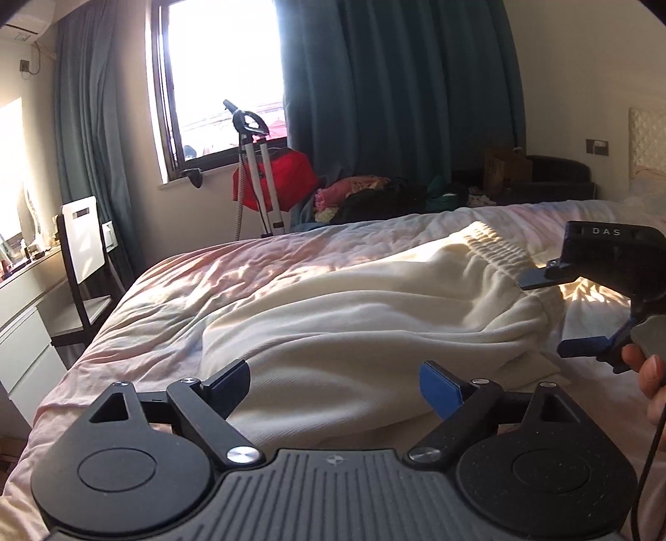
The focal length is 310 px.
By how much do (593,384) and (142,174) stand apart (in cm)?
207.0

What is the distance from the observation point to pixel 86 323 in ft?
3.318

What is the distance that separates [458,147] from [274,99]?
1.136 meters

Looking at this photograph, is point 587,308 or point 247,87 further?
point 247,87

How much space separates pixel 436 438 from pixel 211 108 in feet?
6.615

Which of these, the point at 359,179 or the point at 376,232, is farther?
the point at 359,179

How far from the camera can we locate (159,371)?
1.074 ft

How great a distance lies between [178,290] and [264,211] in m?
0.715

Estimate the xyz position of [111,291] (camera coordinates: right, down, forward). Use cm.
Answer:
(-119.4, 0.6, 133.9)

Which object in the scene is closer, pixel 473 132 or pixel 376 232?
pixel 376 232

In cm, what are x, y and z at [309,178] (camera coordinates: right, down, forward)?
(-12.3, -51.3, 136.1)

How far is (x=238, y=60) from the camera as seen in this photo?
55.72 inches

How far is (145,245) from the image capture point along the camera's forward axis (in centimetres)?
166.1

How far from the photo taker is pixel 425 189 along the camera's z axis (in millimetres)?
1346

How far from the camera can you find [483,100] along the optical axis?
1.521m

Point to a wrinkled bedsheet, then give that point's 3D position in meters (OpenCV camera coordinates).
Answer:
[258, 266], at (-0.152, -0.046, 0.599)

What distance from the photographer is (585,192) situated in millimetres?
1125

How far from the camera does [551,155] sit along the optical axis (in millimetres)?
1473
